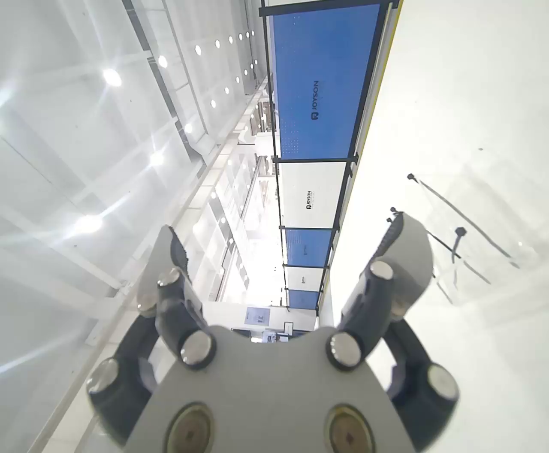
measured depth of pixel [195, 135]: 4.53 m.
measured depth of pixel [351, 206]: 0.59 m.
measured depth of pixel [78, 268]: 2.66 m.
